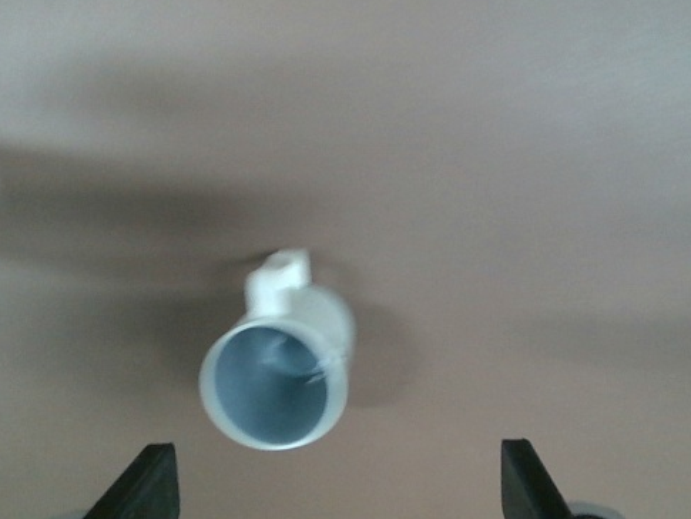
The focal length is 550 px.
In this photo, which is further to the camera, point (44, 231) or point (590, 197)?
point (44, 231)

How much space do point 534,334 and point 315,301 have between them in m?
0.163

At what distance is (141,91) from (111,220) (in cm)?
9.6

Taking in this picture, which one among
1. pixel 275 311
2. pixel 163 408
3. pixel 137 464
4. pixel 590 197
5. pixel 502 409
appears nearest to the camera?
pixel 137 464

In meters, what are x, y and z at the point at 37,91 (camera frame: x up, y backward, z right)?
(0.119, -0.398, -0.217)

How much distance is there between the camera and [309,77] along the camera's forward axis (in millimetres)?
378

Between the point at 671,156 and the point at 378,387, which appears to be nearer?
the point at 671,156

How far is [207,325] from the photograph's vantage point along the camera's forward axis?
1.395 ft

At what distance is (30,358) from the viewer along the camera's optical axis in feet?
1.469

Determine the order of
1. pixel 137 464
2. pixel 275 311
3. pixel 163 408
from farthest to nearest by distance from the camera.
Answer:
pixel 163 408 → pixel 275 311 → pixel 137 464

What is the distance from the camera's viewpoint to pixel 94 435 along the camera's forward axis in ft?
1.504

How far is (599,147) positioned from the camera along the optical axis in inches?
14.37

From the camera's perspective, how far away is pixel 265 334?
374 mm

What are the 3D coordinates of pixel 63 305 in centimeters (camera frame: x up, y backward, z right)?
(-3.5, -43.4, -21.6)

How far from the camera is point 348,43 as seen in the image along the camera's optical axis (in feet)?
1.214

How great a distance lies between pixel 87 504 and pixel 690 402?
1.599 ft

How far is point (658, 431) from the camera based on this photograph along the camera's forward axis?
0.406 m

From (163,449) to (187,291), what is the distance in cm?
28.6

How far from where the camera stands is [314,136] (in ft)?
1.269

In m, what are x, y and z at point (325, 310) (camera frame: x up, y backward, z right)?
(-0.035, -0.388, -0.013)

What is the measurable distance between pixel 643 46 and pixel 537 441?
0.964ft

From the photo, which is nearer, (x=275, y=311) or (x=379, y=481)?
(x=275, y=311)

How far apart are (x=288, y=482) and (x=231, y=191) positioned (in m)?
0.238
